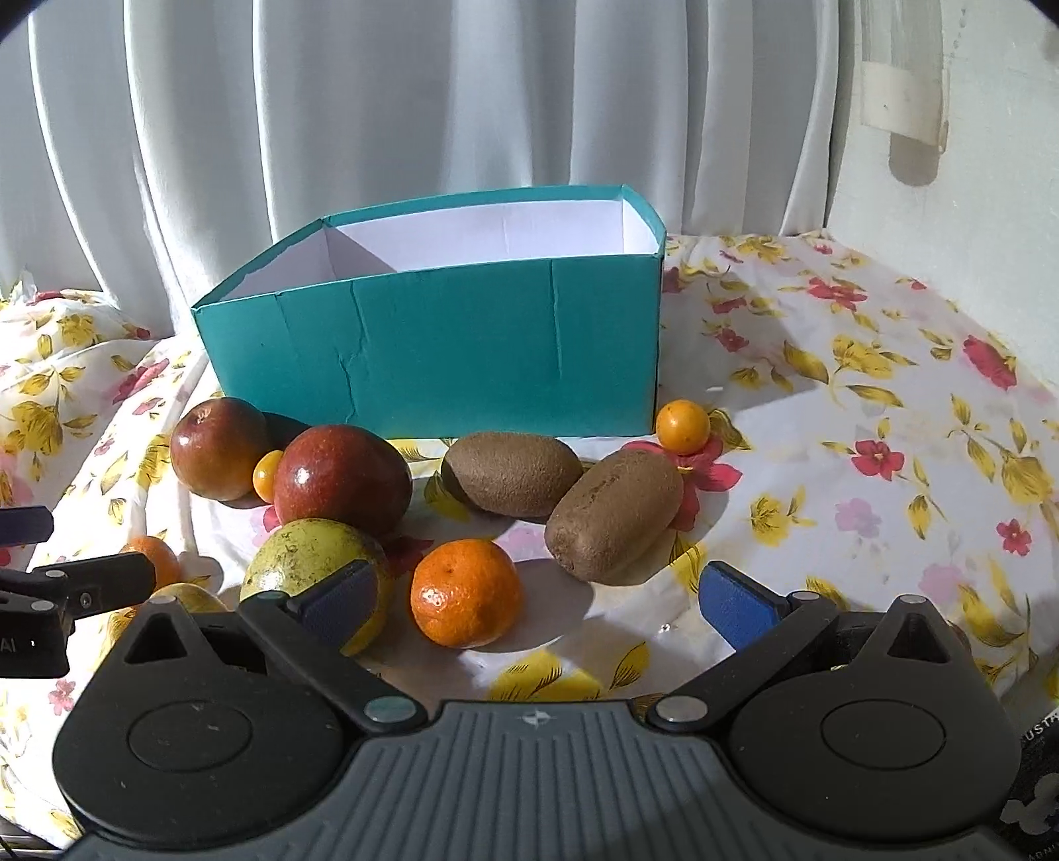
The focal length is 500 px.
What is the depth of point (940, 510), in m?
0.213
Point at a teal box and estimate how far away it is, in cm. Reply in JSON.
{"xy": [454, 315], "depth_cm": 23.7}
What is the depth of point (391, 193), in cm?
48.2
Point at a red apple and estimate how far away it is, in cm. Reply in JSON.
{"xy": [343, 473], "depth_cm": 19.7}
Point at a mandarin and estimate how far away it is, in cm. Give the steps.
Location: (464, 584)
Edge pixels: (411, 593), (522, 593)
Apparent size = 522 - 411 = 111 px
Physical size ≈ 4.2 cm
Distance = focal length × physical size / apparent size = 500 × 4.2 / 111 = 18.9 cm
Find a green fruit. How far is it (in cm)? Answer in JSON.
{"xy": [299, 554], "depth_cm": 16.3}
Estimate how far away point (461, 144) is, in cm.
46.2
